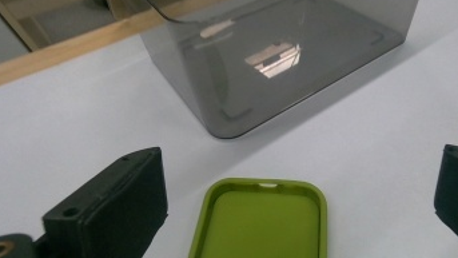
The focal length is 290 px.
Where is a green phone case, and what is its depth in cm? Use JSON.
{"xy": [257, 243], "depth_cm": 17.0}
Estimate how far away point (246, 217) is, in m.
0.18
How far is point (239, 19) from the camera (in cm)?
15.9
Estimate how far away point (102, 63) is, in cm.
30.8
